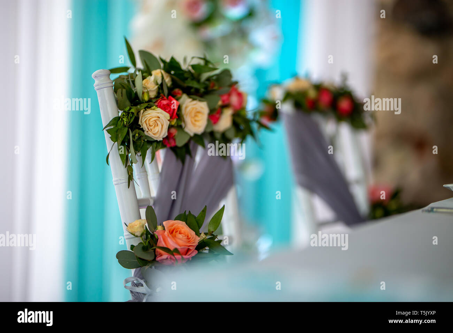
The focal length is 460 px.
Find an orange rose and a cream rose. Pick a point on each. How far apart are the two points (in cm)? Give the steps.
Orange rose: pixel (176, 241), depth ≈ 87.2 cm
Cream rose: pixel (194, 115), depth ≈ 106.0 cm
Offset in the image plane ≈ 25.8 cm
Depth offset = 106.0 - 87.2 = 18.8 cm
Straight-line distance = sqrt(offset in the image plane^2 + depth offset^2) = sqrt(25.8^2 + 18.8^2) = 31.9 cm
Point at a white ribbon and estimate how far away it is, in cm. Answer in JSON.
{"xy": [137, 288], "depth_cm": 88.7}
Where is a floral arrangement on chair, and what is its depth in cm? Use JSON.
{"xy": [174, 107], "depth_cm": 101.3}
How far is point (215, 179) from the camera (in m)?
1.19
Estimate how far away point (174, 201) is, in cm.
107.5
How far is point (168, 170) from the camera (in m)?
1.08
